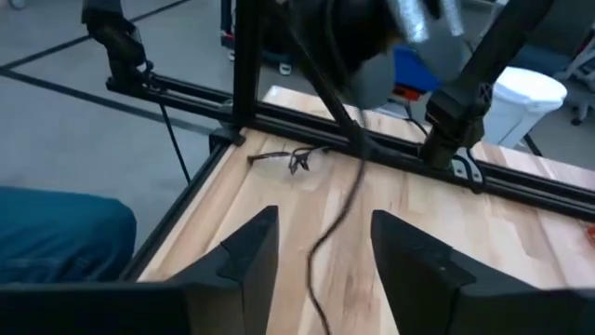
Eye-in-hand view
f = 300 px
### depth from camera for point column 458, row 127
The camera sees point column 458, row 127 at a depth of 468 mm.

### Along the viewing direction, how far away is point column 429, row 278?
Point column 429, row 278 appears at a camera distance of 68 mm.

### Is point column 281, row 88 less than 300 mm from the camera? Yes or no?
No.

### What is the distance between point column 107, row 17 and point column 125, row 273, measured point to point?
The estimated distance from point column 125, row 273 to point column 107, row 17 is 410 mm.

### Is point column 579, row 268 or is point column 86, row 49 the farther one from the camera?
Seen from the camera, of point column 579, row 268 and point column 86, row 49 the further one is point column 86, row 49.

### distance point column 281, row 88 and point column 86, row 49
Measured in 3D, the distance from point column 281, row 88 to point column 86, row 49 is 2241 mm.

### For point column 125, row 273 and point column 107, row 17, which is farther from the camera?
Ranking point column 125, row 273 and point column 107, row 17 by depth, the farther comes out as point column 107, row 17.

